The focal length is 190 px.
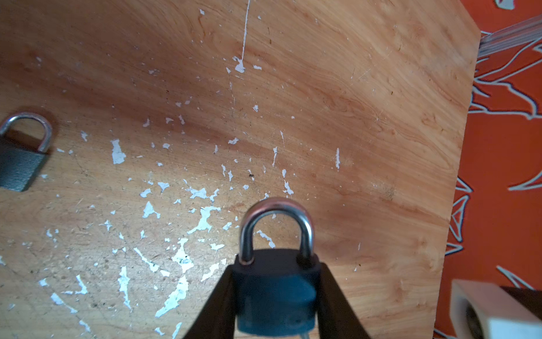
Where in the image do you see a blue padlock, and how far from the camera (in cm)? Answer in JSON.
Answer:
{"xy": [276, 293], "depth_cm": 8.0}

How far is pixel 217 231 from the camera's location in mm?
214

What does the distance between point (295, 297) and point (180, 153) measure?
0.16m

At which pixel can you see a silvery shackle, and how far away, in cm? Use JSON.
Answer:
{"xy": [277, 203], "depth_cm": 7.7}

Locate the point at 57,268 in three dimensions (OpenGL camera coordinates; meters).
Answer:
(-0.169, -0.073, -0.160)

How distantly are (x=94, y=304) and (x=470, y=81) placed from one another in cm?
75.9

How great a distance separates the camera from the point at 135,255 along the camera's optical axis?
0.599 ft

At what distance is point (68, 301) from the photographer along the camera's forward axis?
0.17 meters

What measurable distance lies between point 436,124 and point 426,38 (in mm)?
161

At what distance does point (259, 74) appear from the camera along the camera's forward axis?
22.2cm

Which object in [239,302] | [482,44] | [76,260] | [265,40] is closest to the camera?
[239,302]

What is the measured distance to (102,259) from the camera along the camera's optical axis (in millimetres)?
172

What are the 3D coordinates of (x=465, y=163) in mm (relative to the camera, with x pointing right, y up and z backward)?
(515, 15, -506)

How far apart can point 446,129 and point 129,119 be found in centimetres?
56.7

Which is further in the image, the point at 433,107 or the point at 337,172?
the point at 433,107

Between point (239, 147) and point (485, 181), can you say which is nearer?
point (239, 147)

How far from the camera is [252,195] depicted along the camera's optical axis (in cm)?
22.8

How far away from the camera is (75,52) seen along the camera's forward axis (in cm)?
15.5

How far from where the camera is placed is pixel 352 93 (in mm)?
288
